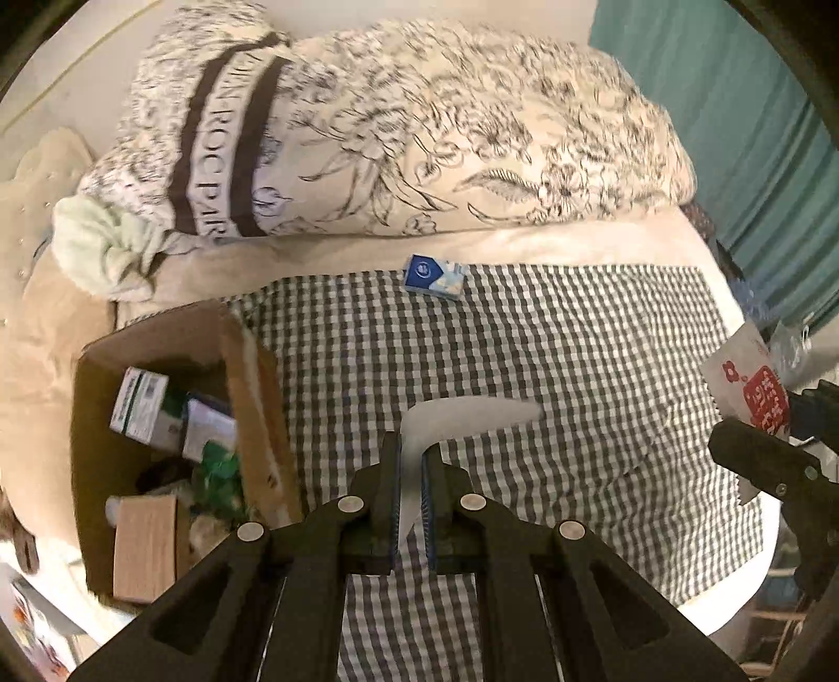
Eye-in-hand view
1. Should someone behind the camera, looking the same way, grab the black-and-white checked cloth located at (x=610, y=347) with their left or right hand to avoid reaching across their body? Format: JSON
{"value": "right"}
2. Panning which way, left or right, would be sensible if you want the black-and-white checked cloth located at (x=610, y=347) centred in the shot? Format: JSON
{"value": "right"}
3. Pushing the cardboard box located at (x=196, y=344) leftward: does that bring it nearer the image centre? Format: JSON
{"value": "no"}
